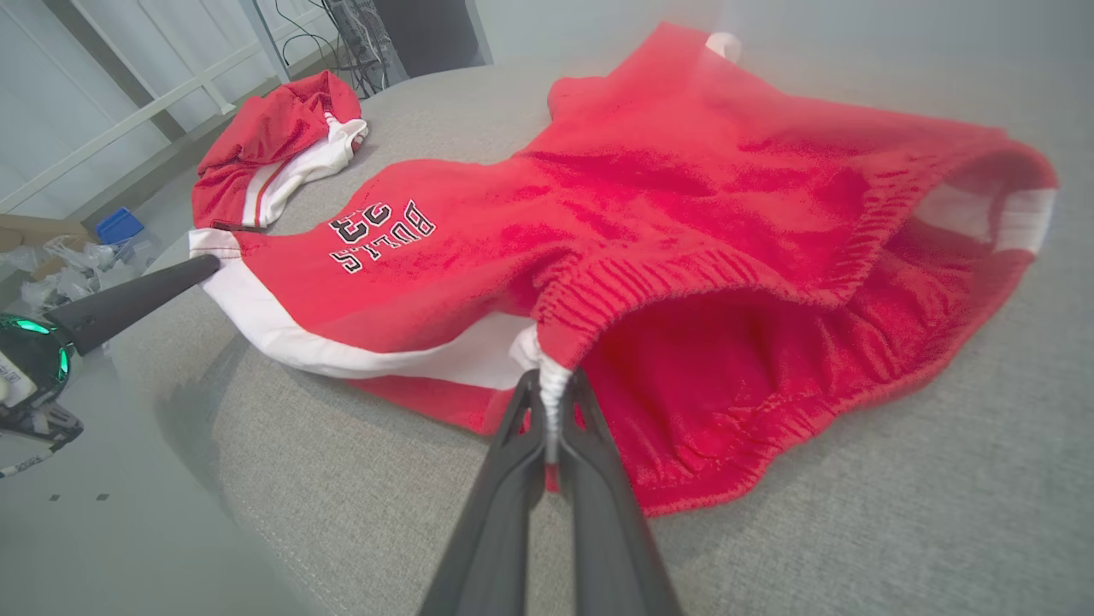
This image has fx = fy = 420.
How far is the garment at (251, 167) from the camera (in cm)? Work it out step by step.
Real size ≈ 17.5 cm
Edges: (193, 212), (352, 90)
Apparent size = sqrt((352 - 193)^2 + (212 - 90)^2) = 200 px
Distance from the camera = focal length * real size / apparent size = 420 * 17.5 / 200 = 36.8 cm
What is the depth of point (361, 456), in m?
0.193
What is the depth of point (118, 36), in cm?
148.7
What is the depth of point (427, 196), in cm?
25.0
